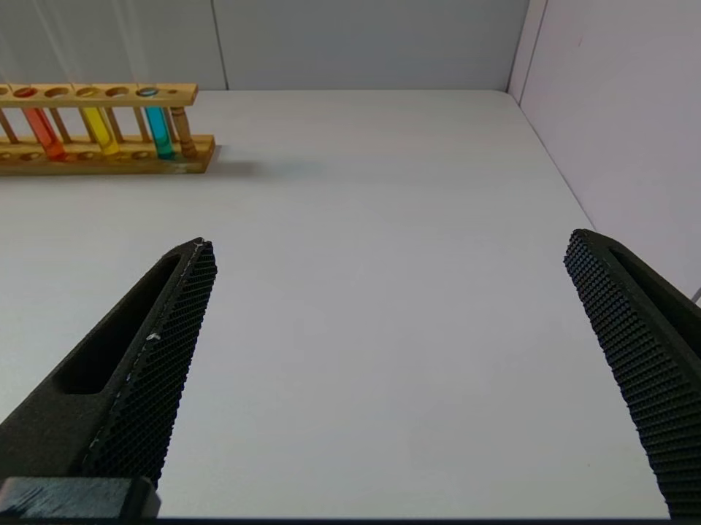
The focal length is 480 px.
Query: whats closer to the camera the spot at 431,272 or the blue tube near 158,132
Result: spot at 431,272
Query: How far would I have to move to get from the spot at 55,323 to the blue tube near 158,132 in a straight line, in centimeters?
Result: 25.5
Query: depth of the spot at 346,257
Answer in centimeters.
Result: 41.9
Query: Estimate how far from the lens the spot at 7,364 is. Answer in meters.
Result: 0.292
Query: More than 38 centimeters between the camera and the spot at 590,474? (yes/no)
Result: No
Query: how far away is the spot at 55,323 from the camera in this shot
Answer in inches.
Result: 13.0
